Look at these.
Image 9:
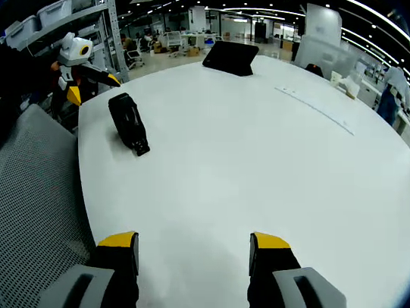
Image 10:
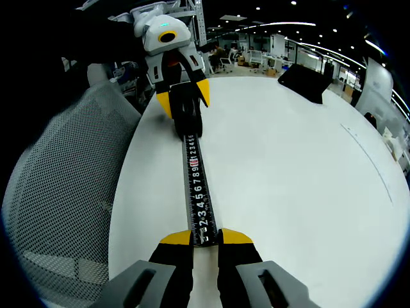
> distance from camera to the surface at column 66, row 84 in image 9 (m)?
Around 0.219 m
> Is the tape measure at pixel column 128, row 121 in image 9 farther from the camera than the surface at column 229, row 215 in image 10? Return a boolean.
True
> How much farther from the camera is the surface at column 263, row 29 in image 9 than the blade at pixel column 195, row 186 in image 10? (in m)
4.071 m
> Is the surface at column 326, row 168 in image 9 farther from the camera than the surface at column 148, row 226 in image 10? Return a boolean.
True
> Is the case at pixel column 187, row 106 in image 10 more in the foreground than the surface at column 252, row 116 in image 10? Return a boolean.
True
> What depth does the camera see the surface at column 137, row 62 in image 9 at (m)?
Around 2.618 m
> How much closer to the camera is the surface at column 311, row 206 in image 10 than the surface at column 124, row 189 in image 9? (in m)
0.075 m
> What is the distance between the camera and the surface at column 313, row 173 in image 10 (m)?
Around 0.159 m
